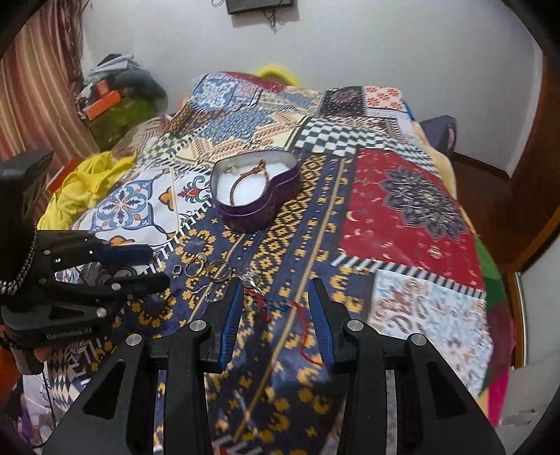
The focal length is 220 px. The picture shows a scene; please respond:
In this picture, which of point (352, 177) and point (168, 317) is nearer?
point (168, 317)

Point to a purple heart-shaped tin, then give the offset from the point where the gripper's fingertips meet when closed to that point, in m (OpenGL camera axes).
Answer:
(252, 214), offset (-0.020, 0.052, -0.061)

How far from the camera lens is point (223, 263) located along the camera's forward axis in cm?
18.4

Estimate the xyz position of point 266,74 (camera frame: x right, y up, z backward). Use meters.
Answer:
(-0.039, 0.991, -1.101)

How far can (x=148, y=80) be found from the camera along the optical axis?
3.710 feet

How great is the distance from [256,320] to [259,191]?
123mm

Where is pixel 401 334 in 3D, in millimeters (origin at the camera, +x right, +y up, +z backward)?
(84, -67, -112)

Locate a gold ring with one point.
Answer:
[194, 268]

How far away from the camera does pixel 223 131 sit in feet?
1.074

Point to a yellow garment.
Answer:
[80, 189]

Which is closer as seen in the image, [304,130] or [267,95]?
[304,130]

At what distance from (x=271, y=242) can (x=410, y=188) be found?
0.165 metres

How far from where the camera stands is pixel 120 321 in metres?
0.138

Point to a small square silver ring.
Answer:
(176, 269)

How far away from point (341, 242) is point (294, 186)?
0.257 feet

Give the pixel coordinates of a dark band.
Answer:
(218, 271)

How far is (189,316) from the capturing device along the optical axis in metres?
0.151

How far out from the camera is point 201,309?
155mm

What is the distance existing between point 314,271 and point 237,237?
8.1 cm

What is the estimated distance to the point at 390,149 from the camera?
276 millimetres

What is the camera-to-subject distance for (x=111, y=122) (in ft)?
3.553

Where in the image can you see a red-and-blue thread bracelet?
(277, 303)

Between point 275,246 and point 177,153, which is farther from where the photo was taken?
point 177,153
